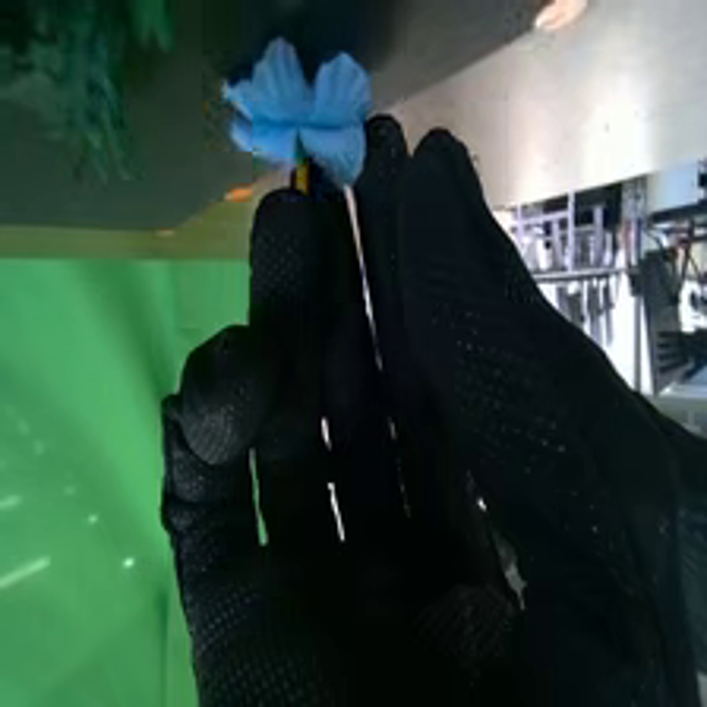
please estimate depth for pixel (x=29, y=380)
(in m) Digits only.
0.934
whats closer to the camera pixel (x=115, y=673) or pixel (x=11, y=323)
pixel (x=11, y=323)
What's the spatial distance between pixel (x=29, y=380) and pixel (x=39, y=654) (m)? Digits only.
0.415
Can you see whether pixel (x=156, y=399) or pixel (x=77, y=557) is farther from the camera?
pixel (x=156, y=399)
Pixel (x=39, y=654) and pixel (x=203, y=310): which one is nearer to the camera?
pixel (x=39, y=654)
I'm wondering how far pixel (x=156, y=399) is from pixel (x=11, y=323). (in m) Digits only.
0.371
